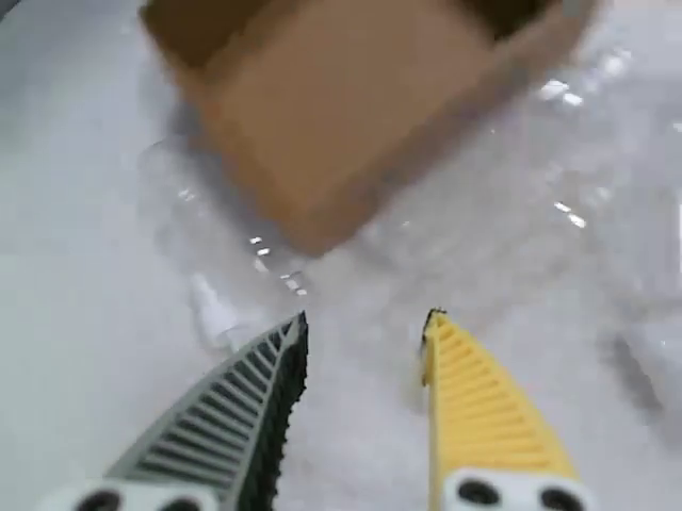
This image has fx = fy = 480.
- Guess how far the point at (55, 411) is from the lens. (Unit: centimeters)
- Around 29.8 centimeters.
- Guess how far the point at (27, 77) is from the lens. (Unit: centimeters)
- Around 38.5 centimeters.
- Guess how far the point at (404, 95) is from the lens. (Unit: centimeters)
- Around 26.7 centimeters.
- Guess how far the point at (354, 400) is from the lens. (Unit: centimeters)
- Around 23.8 centimeters.
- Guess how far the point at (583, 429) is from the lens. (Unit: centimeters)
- Around 20.0 centimeters.
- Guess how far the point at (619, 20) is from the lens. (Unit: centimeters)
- Around 23.4 centimeters.
